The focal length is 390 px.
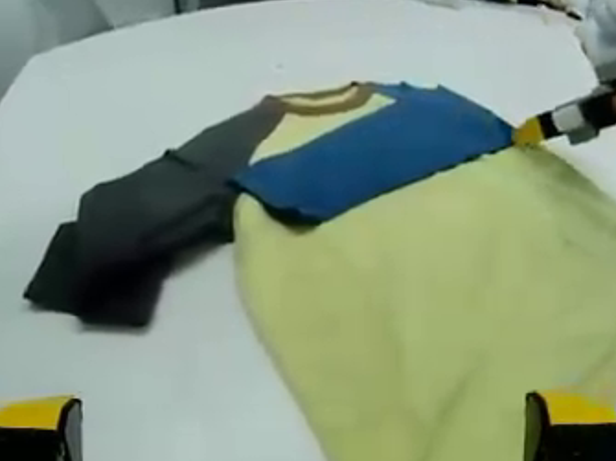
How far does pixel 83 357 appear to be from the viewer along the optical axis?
0.199m

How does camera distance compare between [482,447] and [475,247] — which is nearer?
[482,447]

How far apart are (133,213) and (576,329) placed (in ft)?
1.080

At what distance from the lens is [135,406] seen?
180 millimetres

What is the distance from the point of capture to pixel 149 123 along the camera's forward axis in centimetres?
41.0

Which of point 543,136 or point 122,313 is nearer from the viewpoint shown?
point 122,313

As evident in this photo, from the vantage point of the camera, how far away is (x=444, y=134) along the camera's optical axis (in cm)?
37.9

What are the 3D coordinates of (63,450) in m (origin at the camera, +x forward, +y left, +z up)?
(0.070, 0.059, -0.054)

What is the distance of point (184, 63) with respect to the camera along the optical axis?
1.873 ft

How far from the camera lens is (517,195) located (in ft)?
1.019

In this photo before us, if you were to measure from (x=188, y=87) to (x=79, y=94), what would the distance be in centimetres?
19.1

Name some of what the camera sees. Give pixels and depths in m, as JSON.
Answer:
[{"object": "raglan T-shirt", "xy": [438, 283], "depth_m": 0.241}, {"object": "blue sleeve", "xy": [374, 149], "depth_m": 0.350}, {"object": "dark grey sleeve", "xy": [135, 237], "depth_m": 0.258}]

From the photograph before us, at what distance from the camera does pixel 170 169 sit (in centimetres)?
33.2

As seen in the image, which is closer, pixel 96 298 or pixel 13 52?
pixel 96 298

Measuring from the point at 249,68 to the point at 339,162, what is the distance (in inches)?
11.48

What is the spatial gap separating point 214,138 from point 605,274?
0.373 metres

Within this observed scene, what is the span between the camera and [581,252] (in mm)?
258

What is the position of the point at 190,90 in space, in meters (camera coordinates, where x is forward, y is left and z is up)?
(0.477, 0.155, 0.185)
